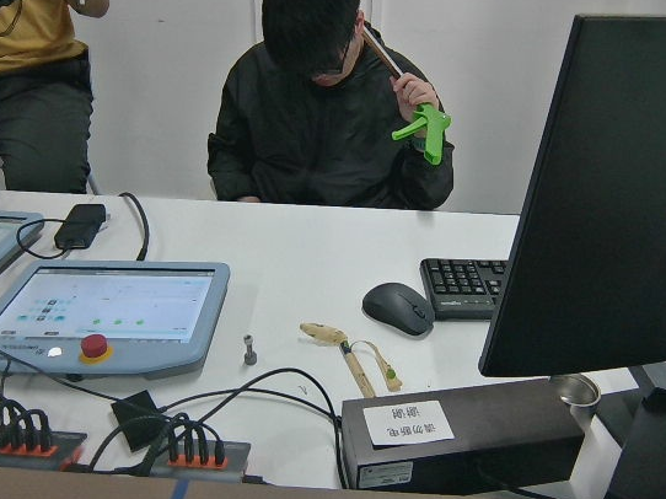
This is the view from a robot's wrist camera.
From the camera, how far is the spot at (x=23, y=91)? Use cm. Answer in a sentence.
In this image, the depth of the spot at (x=23, y=91) is roughly 132.4 cm.
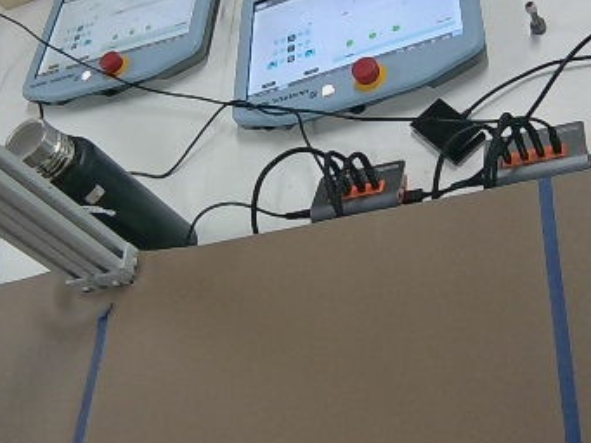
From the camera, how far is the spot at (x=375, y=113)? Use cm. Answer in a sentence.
In this image, the depth of the spot at (x=375, y=113) is roughly 84.7 cm.
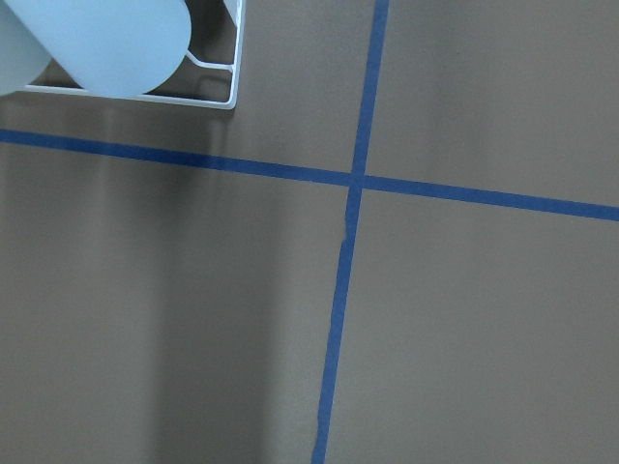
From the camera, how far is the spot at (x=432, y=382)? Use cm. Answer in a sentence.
In this image, the depth of the spot at (x=432, y=382) is roughly 32.9 cm.
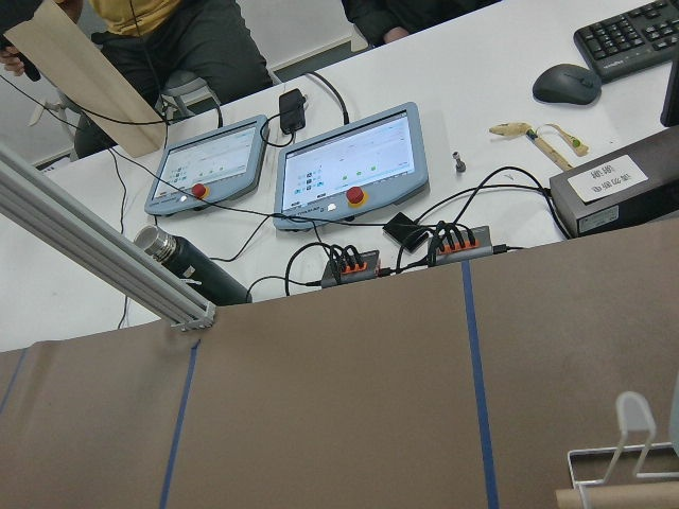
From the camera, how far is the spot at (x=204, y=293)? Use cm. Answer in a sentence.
In this image, the depth of the spot at (x=204, y=293) is roughly 76.1 cm.
